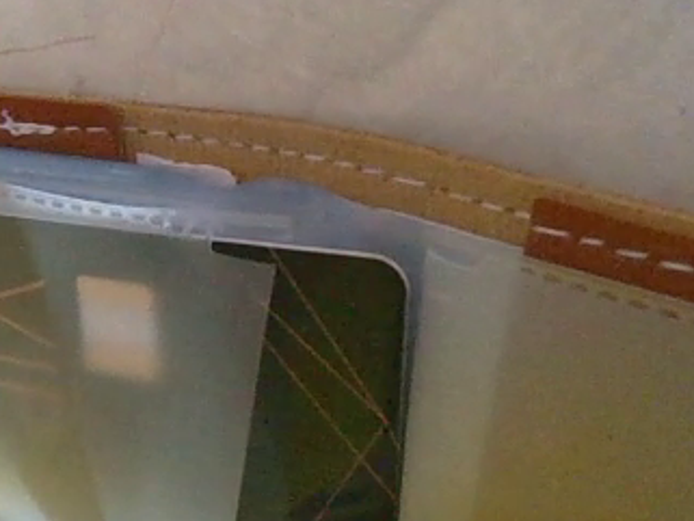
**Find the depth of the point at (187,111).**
85 mm

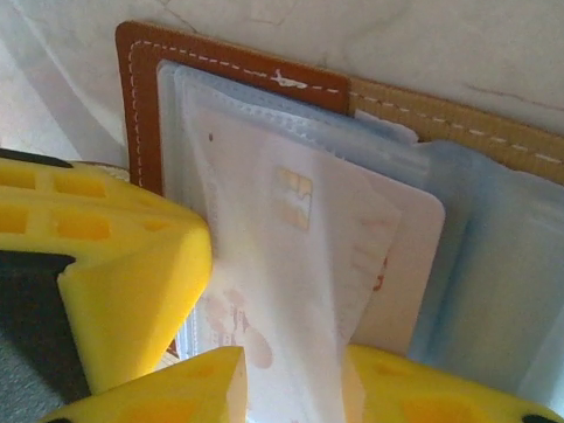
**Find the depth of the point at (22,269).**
67 mm

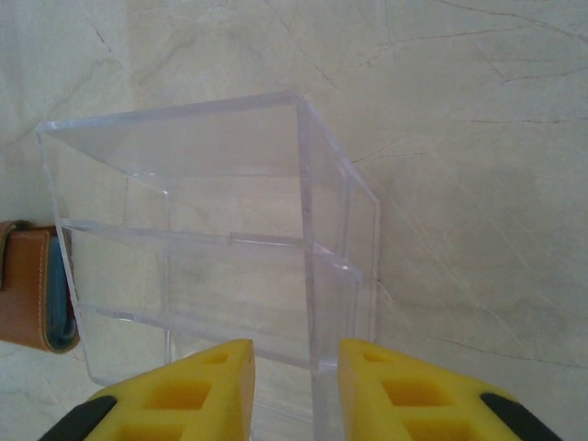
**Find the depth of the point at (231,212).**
165 mm

